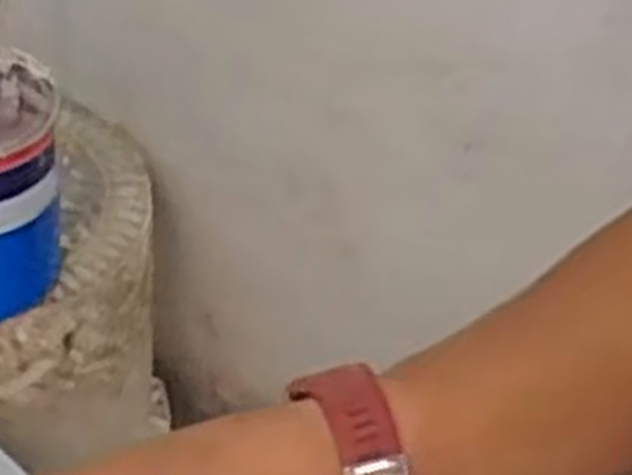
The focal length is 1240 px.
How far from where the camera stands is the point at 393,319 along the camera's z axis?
50.97 inches

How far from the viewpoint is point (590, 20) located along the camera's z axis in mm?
876

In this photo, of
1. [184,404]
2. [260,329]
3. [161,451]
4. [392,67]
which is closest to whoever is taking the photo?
[161,451]

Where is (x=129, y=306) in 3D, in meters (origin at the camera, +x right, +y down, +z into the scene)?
(-0.193, 0.071, 1.264)

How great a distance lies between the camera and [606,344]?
1.398 ft

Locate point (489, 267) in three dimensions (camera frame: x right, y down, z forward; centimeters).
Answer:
(15.7, 2.8, 114.0)

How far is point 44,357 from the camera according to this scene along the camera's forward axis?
1.216 metres

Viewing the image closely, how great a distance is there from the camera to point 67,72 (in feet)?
4.303

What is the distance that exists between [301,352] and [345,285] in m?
0.186

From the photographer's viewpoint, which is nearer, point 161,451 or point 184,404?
point 161,451

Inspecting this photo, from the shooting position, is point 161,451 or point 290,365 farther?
point 290,365

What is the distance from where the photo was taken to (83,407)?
1.277 m

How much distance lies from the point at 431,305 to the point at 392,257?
6.8 centimetres

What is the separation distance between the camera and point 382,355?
136.7 cm

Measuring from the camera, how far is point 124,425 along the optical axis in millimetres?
1384

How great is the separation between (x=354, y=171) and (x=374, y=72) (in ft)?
0.455

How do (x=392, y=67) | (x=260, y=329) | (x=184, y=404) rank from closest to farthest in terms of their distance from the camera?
(x=392, y=67) → (x=260, y=329) → (x=184, y=404)

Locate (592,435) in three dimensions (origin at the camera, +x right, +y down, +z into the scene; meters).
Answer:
(0.096, 0.069, 0.435)

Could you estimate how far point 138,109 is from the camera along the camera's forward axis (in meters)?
1.300

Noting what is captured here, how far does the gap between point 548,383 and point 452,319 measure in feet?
2.621

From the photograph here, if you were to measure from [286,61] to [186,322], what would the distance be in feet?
1.813

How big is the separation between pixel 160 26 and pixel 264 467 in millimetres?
846
